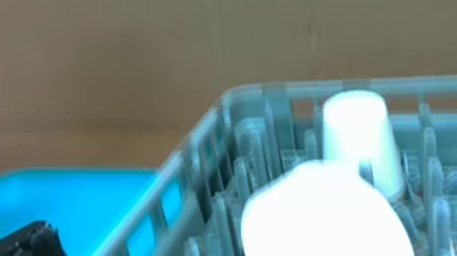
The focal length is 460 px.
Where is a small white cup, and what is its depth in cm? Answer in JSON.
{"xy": [359, 143], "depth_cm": 39.8}
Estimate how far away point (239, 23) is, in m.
0.64
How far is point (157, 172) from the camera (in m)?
0.60
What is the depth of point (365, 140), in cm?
39.7
